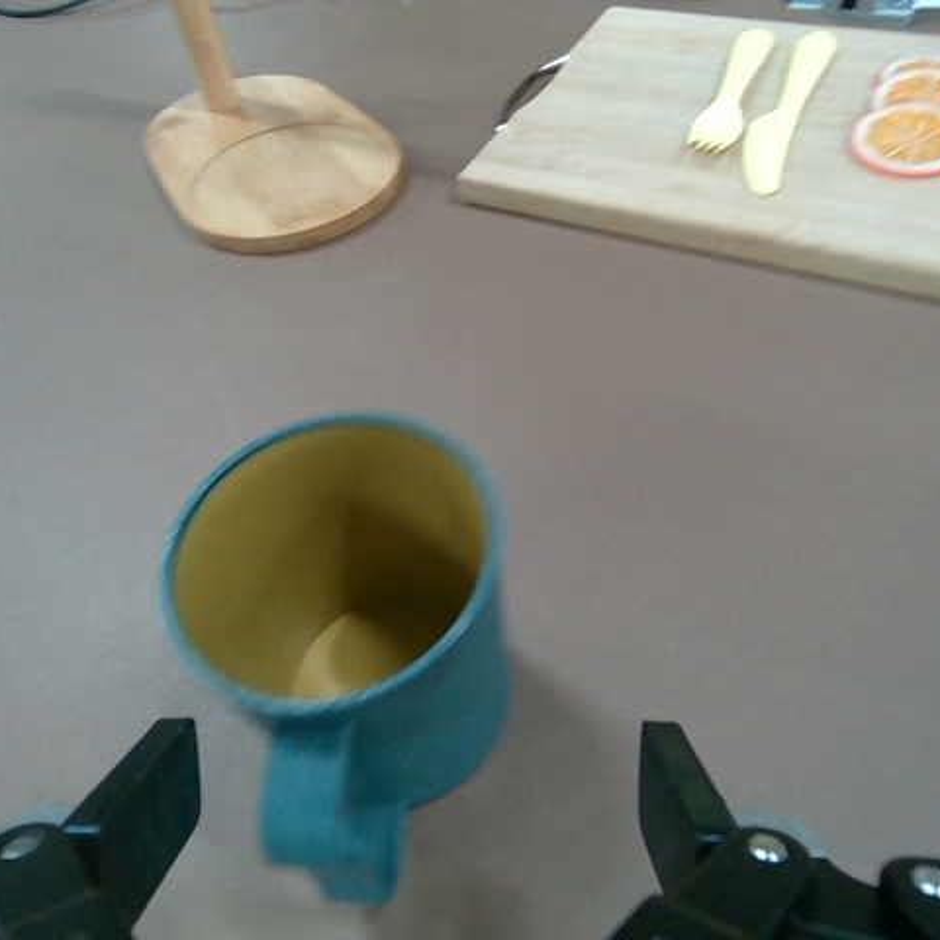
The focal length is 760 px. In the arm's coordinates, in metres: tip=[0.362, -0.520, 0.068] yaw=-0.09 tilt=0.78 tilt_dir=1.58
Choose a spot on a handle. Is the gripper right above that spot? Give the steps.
Handle: at (328, 833)
Where the gripper would land: (460, 854)
Error right in the picture ≈ -0.018 m
Error up in the picture ≈ -0.014 m (as if seen from straight overhead; perspective puts the point's pixel above the landing spot)
Picture right, in the arm's axes = (cos(yaw), sin(yaw)) = (cos(-0.09), sin(-0.09)) = (0.996, -0.090)
Picture up, in the arm's axes = (-sin(yaw), cos(yaw)) = (0.090, 0.996)
Move = error right × picture right + error up × picture up = -0.018 × (0.996, -0.090) + (-0.014) × (0.090, 0.996) = (-0.019, -0.012) m
Goal = tip + move = (0.362, -0.520) + (-0.019, -0.012) = (0.343, -0.532) m
Length of the move = √((-0.019)² + (-0.012)²) = 0.022 m
Lined up (within 0.02 m)? 0.022 ≥ 0.02, so no
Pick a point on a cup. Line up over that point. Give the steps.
Cup: at (331, 568)
Where the gripper would land: (460, 854)
Error right in the picture ≈ -0.037 m
Error up in the picture ≈ 0.078 m
Picture right, in the arm's axes = (cos(yaw), sin(yaw)) = (cos(-0.09), sin(-0.09)) = (0.996, -0.090)
Picture up, in the arm's axes = (-sin(yaw), cos(yaw)) = (0.090, 0.996)
Move = error right × picture right + error up × picture up = -0.037 × (0.996, -0.090) + 0.078 × (0.090, 0.996) = (-0.030, 0.081) m
Goal = tip + move = (0.362, -0.520) + (-0.030, 0.081) = (0.332, -0.439) m
Length of the move = √((-0.030)² + 0.081²) = 0.086 m
Already lined up (within 0.02 m)? 0.086 ≥ 0.02, so no
